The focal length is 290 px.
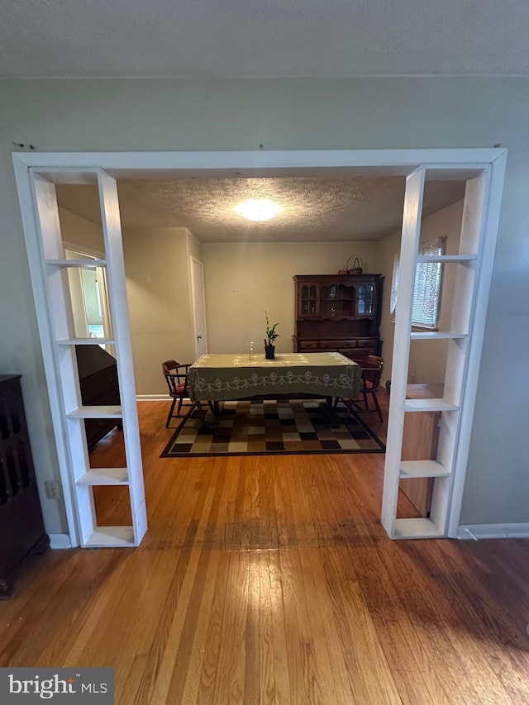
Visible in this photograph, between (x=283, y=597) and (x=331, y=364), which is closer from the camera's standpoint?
(x=283, y=597)

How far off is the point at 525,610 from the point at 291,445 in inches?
75.3

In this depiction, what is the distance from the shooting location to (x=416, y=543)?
1779 mm

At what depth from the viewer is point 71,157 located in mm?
1396

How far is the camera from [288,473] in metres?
2.52

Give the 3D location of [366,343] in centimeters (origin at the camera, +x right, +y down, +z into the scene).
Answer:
(186, -17, 524)

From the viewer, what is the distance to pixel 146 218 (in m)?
3.62

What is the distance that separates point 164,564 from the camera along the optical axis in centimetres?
165

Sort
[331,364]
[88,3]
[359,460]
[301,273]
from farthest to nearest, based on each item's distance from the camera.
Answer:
[301,273] → [331,364] → [359,460] → [88,3]

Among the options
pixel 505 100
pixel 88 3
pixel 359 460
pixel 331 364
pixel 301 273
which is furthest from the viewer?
pixel 301 273

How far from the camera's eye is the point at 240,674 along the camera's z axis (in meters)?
1.16

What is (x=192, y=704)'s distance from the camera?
106 cm

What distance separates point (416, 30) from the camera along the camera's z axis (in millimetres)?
1145

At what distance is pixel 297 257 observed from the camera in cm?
541

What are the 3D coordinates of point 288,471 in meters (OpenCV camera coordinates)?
(0.21, 1.06, 2.55)

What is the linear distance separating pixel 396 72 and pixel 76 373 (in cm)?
230

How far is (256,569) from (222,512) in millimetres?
524

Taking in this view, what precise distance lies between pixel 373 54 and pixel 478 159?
0.70 meters

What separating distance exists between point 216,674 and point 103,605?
0.67 m

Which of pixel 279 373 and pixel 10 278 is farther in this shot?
pixel 279 373

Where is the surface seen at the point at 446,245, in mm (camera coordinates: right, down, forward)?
(2130, -1256, 3355)

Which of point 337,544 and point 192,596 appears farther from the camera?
point 337,544

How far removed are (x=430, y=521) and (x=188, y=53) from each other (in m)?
2.90
